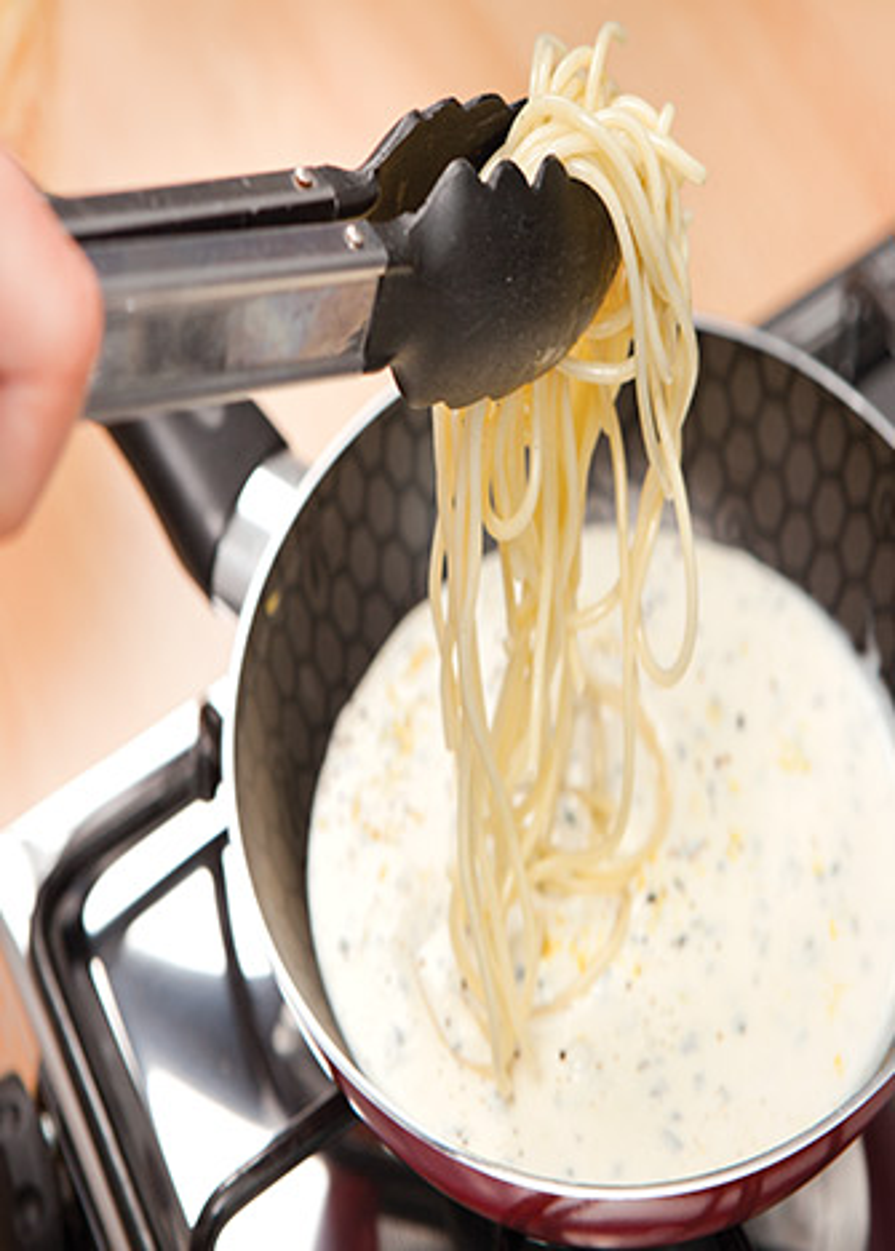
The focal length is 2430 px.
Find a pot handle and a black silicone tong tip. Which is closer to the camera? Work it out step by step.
Pot handle: pixel (201, 477), depth ~ 70.3 cm
Black silicone tong tip: pixel (490, 282), depth ~ 52.7 cm
Depths: 52.7 < 70.3
Closer: black silicone tong tip
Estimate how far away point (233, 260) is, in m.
0.49
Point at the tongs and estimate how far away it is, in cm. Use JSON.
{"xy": [345, 271], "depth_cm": 50.3}
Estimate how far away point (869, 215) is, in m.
0.94
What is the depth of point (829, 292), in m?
0.79
